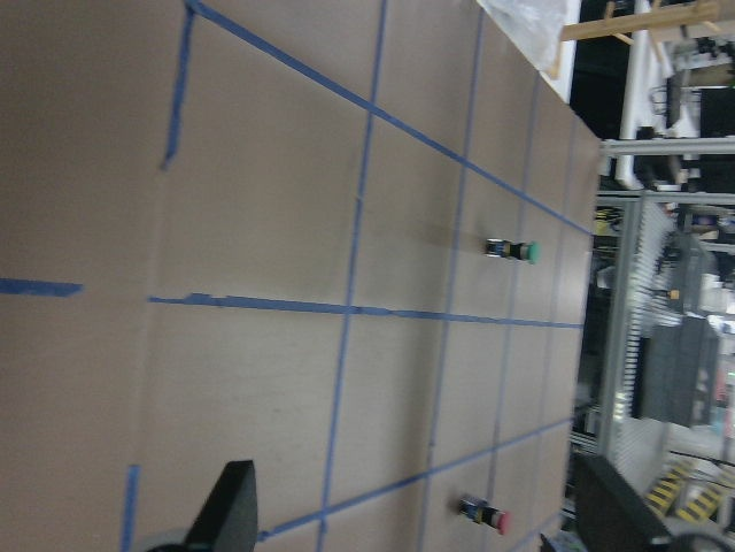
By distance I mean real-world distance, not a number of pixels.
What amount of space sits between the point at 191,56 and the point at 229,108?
48 mm

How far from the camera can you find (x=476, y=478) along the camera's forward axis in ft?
2.558

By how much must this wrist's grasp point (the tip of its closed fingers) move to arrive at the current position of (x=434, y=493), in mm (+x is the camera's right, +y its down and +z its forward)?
(73, 229, 548)

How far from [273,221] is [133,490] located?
0.249 metres

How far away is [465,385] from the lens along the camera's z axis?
73.6 cm

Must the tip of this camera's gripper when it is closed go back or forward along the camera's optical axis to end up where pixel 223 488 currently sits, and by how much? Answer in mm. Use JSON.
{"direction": "back", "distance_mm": 31}

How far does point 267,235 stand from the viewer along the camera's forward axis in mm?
480

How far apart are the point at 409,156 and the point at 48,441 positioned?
1.436ft

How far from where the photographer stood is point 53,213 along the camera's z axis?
1.176 ft

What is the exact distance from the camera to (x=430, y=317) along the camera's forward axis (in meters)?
0.663

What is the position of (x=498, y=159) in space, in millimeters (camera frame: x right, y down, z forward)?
(181, -168, 751)

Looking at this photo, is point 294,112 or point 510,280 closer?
point 294,112

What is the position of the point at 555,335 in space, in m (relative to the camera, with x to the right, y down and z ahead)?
(0.322, 0.099, 0.928)

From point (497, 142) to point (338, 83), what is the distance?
0.307m

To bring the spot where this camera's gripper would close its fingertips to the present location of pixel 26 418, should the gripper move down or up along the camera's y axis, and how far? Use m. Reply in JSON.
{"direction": "down", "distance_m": 0.037}

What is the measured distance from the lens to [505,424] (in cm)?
82.7

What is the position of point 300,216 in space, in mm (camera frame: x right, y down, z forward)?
(-67, -58, 504)

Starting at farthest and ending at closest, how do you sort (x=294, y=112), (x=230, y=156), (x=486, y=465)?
(x=486, y=465) → (x=294, y=112) → (x=230, y=156)

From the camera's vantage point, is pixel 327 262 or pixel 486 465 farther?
pixel 486 465

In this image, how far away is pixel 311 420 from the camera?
0.541 m

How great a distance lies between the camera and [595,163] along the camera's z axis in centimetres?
98.1

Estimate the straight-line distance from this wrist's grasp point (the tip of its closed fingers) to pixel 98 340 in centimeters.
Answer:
31.0

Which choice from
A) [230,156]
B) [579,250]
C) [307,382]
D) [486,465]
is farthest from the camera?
[579,250]

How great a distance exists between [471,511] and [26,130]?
0.708 metres

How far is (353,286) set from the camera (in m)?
0.562

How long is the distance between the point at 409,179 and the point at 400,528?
1.400 feet

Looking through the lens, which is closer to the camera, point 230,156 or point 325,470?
point 230,156
